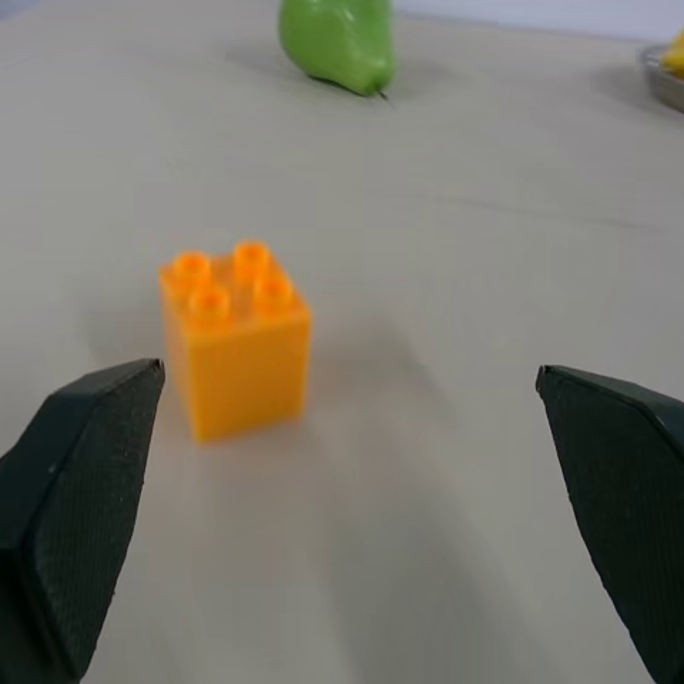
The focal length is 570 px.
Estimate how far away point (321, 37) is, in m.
0.362
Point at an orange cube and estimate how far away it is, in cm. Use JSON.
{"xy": [235, 312], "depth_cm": 14.7}
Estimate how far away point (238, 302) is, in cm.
15.0
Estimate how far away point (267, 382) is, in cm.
15.6
